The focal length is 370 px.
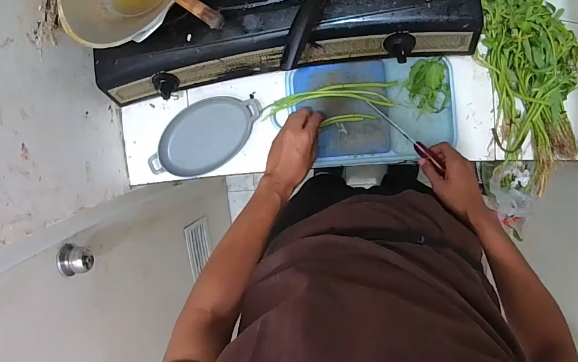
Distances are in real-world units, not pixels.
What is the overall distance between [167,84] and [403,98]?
43.7 centimetres

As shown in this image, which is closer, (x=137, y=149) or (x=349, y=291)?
(x=349, y=291)

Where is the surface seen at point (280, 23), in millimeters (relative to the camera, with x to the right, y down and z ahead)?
(-20, -252, 553)

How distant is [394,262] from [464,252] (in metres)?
0.142

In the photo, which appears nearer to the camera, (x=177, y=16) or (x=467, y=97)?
(x=177, y=16)

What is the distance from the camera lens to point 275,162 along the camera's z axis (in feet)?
1.920

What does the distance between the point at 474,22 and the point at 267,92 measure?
39.9 cm

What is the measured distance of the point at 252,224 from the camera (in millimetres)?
510

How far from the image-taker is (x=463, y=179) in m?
0.541

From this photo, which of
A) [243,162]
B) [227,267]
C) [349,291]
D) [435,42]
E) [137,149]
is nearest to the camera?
[349,291]

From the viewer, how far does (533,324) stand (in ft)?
1.220

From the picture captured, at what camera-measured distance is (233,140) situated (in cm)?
71.3

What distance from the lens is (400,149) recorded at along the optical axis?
664 millimetres

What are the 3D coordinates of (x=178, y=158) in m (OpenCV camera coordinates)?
(-0.230, -0.050, 0.738)

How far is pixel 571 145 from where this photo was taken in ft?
1.858

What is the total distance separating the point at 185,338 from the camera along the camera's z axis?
1.168 feet

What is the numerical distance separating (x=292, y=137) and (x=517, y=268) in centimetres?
39.0

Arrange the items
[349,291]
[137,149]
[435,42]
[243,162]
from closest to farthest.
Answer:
1. [349,291]
2. [435,42]
3. [137,149]
4. [243,162]

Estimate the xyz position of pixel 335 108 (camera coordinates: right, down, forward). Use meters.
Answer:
(0.081, -0.131, 0.654)

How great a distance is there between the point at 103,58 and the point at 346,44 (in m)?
0.457

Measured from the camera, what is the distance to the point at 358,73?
0.638 meters

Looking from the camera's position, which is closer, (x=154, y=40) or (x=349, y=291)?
(x=349, y=291)

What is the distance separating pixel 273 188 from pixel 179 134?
0.936 ft
